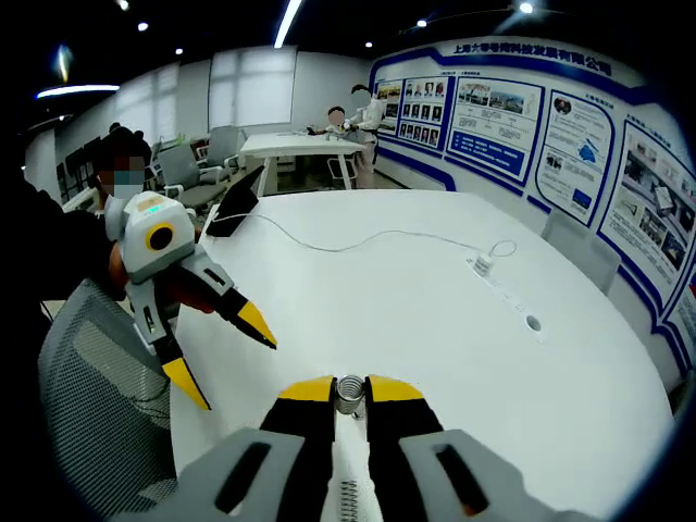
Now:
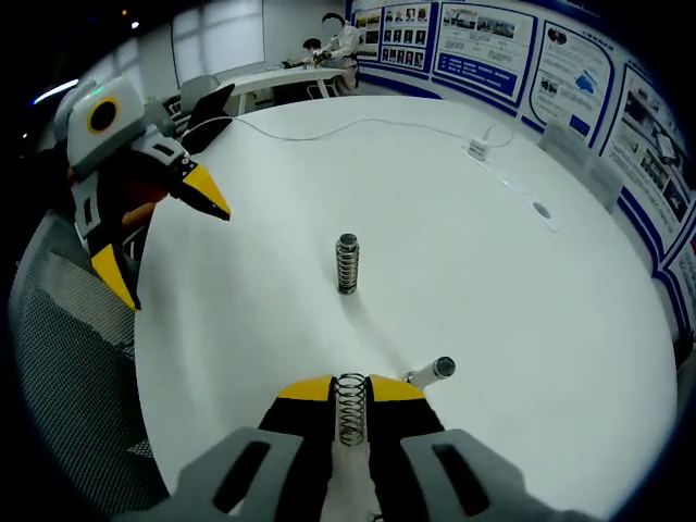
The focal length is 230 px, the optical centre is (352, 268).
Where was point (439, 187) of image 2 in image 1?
[443, 316]
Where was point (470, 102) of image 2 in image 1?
[479, 183]
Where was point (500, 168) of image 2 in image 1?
[501, 281]
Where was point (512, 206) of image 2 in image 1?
[506, 326]
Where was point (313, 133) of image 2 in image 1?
[335, 242]
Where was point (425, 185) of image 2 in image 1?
[431, 315]
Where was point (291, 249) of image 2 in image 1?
[317, 377]
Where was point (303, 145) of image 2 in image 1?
[326, 258]
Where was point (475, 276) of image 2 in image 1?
[461, 403]
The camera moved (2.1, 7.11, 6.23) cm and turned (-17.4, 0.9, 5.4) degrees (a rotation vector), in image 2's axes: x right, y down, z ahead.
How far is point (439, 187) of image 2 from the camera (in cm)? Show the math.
In image 1: (443, 316)
Lens distortion: too large to triangulate
Estimated depth ≈ 29.3 cm
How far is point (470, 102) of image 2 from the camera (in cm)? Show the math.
In image 1: (479, 183)
Lens distortion: too large to triangulate
Estimated depth ≈ 169.0 cm
